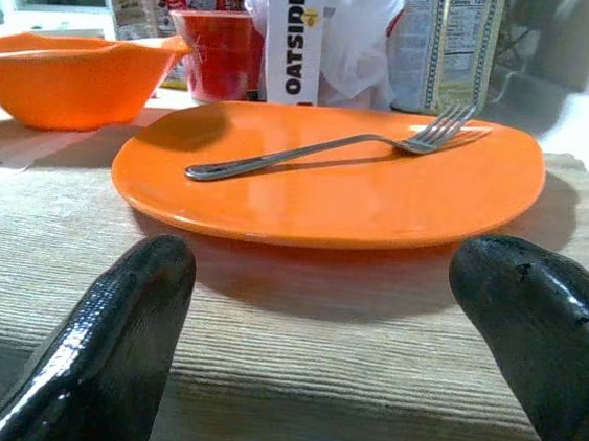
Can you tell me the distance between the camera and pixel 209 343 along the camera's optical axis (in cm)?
10.7

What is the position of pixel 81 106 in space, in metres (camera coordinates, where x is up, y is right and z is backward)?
(0.077, -0.144, -0.285)

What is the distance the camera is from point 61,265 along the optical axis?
0.14 meters

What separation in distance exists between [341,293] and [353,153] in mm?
130

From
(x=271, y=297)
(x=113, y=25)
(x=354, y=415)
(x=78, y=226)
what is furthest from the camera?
(x=113, y=25)

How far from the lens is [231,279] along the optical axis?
133 millimetres

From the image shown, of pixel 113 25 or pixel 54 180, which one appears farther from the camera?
pixel 113 25

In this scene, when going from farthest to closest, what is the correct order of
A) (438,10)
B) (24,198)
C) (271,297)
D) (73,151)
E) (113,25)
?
1. (113,25)
2. (438,10)
3. (73,151)
4. (24,198)
5. (271,297)

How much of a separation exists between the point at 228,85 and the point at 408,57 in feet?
0.54

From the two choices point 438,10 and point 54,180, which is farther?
point 438,10

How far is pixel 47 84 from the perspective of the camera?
0.26m

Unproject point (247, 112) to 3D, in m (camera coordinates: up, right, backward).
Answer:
(0.077, -0.034, -0.304)

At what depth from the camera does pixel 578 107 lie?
0.31 m

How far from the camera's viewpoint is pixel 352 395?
0.312 ft

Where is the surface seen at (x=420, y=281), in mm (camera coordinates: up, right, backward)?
(-20, 40, -135)

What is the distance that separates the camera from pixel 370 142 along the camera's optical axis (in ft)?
0.85

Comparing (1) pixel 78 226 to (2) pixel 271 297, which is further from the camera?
(1) pixel 78 226

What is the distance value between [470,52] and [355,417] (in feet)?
1.17

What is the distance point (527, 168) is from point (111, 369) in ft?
0.65

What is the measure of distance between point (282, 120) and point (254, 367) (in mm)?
220

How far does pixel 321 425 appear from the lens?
0.10m

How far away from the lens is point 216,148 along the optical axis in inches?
9.77

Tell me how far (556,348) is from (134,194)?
0.14 meters
